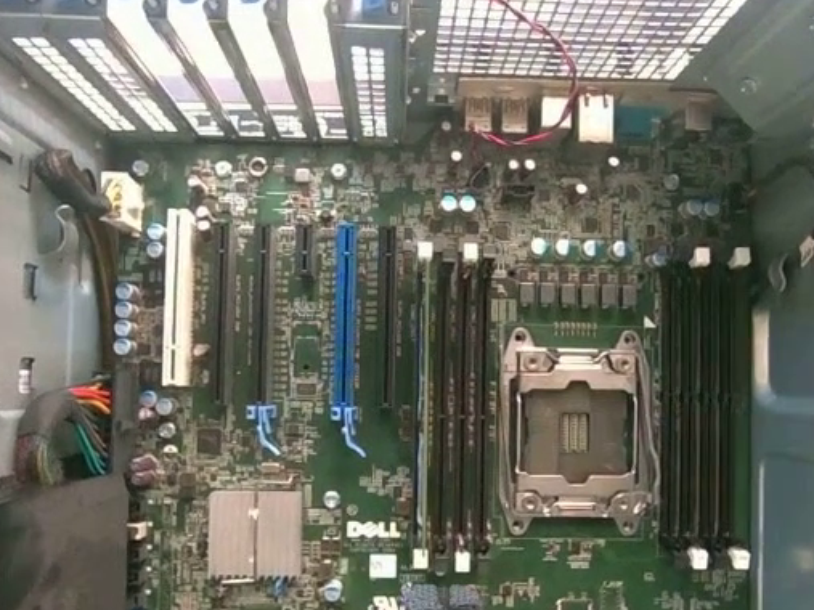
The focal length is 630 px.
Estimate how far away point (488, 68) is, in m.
0.29
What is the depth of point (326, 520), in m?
0.32
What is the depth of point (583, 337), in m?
0.33
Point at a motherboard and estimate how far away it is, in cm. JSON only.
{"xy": [408, 361], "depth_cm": 32.3}
